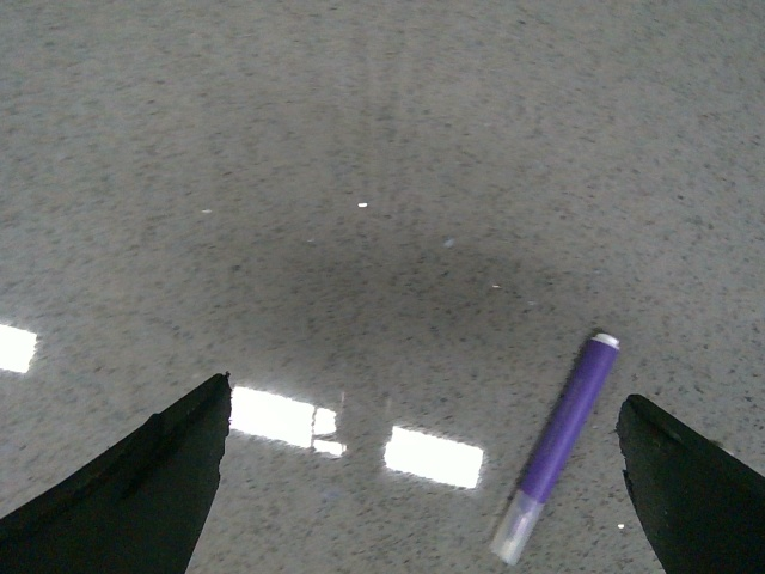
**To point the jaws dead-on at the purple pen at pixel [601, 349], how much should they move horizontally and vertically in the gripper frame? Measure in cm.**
right 11.3 centimeters, then down 8.9 centimeters

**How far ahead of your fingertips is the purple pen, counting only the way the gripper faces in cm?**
roughly 13.4 centimeters

